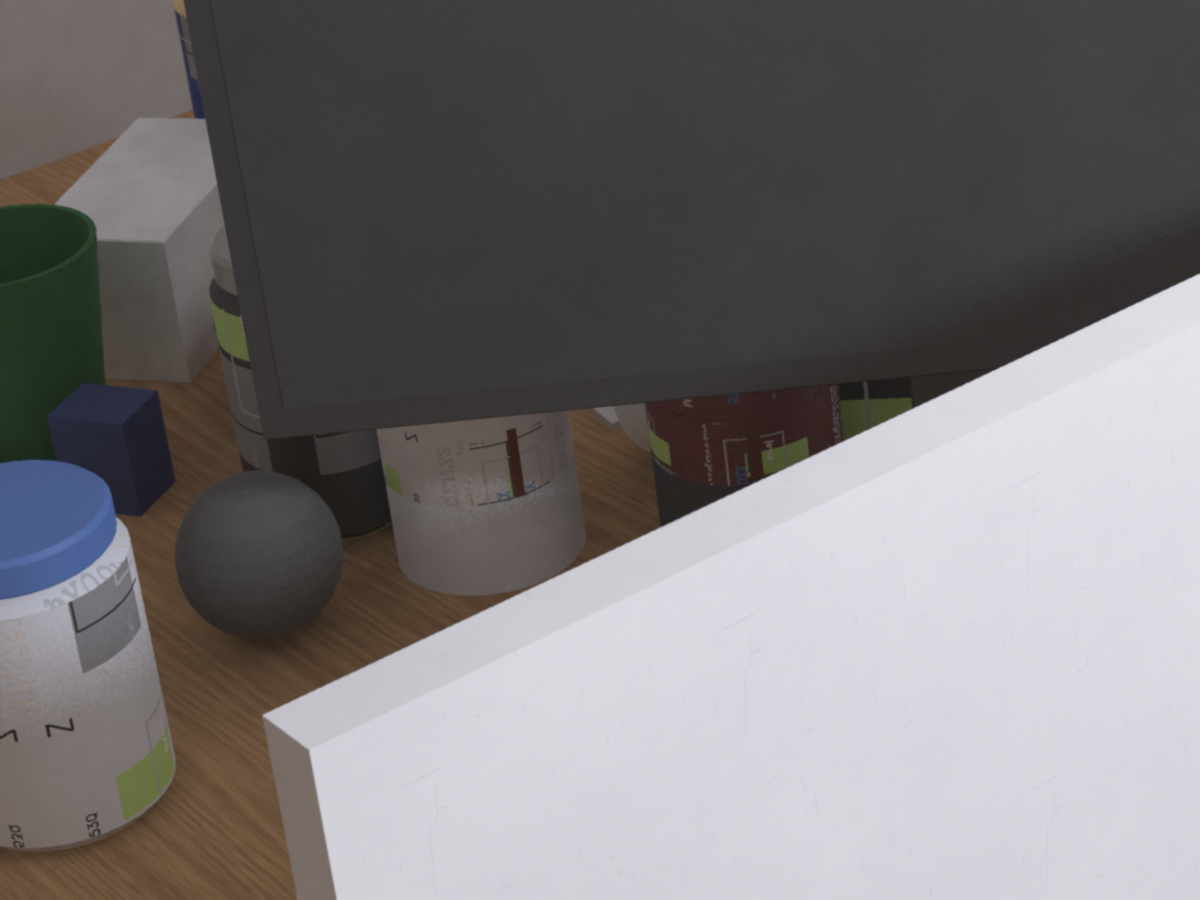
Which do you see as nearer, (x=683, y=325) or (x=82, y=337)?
(x=683, y=325)

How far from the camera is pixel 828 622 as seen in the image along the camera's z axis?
2.821 feet

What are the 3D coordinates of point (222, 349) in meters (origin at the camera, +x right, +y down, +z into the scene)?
(-0.151, -0.040, 1.416)

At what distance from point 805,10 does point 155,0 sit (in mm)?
3141

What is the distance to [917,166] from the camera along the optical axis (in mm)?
1183

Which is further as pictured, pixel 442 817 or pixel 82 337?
pixel 82 337

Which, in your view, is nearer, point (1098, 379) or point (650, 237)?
point (1098, 379)

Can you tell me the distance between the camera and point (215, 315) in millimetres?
1410

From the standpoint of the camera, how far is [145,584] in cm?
142.7

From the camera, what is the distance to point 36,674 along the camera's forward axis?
1224 millimetres

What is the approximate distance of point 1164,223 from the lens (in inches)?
46.91

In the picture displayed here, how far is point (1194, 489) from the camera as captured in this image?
3.035ft

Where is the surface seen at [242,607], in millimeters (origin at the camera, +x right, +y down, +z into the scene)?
(-136, 60, 1344)

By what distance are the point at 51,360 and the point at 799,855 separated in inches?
26.95

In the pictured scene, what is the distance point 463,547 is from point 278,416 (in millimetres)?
167

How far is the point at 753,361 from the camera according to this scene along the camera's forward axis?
3.997 feet

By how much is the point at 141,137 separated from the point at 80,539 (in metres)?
0.471
